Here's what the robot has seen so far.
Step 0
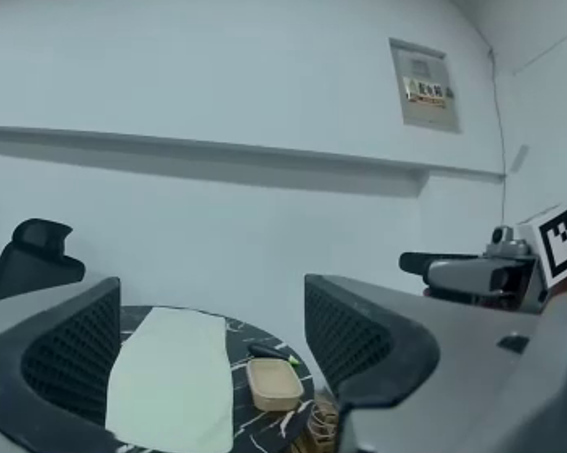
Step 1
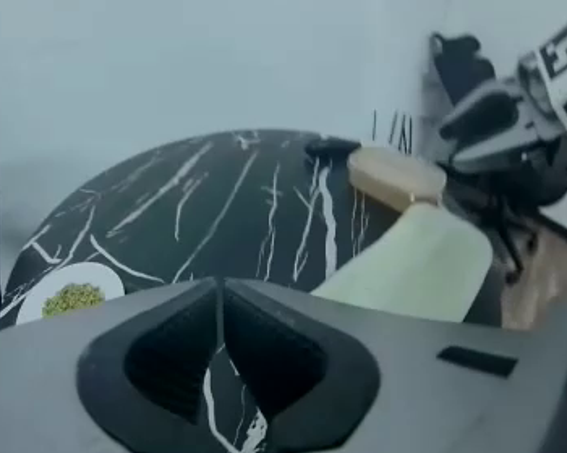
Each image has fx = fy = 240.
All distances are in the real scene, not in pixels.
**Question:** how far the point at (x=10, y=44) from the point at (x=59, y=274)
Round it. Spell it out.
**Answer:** sixty-three centimetres

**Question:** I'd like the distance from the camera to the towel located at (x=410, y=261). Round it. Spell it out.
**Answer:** thirty-four centimetres

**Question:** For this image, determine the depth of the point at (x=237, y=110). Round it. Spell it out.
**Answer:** seventy-seven centimetres

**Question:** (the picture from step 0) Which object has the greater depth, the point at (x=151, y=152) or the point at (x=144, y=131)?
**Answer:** the point at (x=151, y=152)

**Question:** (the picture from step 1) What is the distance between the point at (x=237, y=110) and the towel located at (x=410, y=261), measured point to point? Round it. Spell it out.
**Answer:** seventy centimetres

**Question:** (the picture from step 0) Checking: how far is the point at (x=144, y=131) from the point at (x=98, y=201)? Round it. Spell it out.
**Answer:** forty-six centimetres

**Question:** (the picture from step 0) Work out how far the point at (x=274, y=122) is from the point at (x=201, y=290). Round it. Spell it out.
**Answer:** eighty-four centimetres

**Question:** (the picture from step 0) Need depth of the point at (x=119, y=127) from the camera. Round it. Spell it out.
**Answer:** eighty-seven centimetres

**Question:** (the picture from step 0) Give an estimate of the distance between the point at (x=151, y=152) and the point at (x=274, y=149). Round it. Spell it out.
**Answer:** sixty-one centimetres

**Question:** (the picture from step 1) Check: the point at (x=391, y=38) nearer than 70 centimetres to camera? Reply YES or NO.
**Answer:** NO

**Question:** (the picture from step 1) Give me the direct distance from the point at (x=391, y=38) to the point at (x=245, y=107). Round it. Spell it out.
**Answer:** eighty-four centimetres

